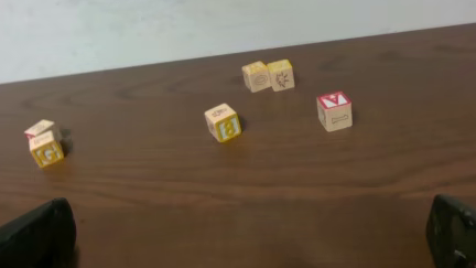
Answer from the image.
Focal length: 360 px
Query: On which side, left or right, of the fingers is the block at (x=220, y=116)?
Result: Left
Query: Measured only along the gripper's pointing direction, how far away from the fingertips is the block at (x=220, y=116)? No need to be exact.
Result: 29 centimetres
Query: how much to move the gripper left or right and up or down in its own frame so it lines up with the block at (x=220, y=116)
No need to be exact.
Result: 3 centimetres to the left, 12 centimetres down
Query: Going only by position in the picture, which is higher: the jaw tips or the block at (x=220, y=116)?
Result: The block at (x=220, y=116)
